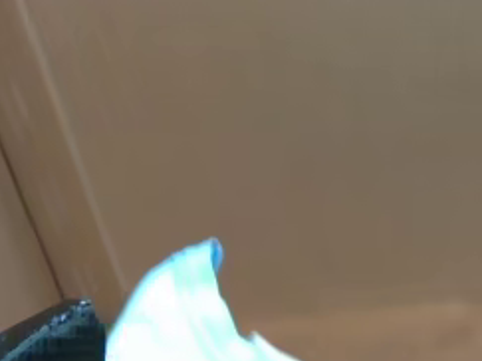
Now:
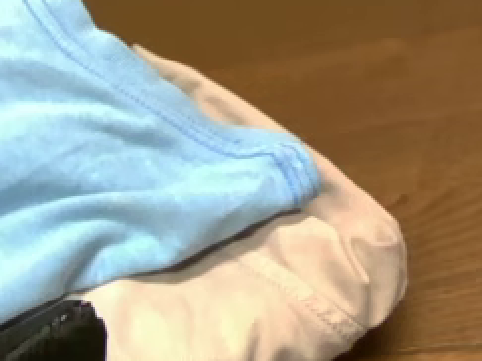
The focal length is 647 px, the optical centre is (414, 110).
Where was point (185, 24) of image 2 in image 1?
[272, 276]
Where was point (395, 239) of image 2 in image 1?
out of view
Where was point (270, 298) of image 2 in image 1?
out of view
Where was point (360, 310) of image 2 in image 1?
out of view
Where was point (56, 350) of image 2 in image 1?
on the gripper
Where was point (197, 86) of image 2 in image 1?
out of view
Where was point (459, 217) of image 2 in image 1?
out of view
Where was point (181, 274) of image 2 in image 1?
out of view
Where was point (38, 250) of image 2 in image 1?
out of view
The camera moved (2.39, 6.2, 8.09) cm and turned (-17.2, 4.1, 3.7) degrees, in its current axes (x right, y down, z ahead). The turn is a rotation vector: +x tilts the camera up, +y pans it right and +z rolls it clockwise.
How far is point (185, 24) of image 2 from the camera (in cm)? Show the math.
In image 1: (272, 276)
Lens distortion: small
With the camera's turn undone = (272, 276) rotated by (17.2, -4.1, -3.7) degrees = (233, 90)
Shift in y = 90 - 24 = 66 px
Pixels from centre = 90 - 110 = -20 px
Depth = (focal length * move down - pixels from centre * move ahead) / shift = (647 * 6.2 - (-20) * 8.09) / 66 = (4011.4 - (-161.8)) / 66 = 4173.2 / 66 = 63.2 cm
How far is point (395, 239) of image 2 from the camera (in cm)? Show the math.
In image 1: out of view, so can't triangulate
Depth ≈ 26.7 cm
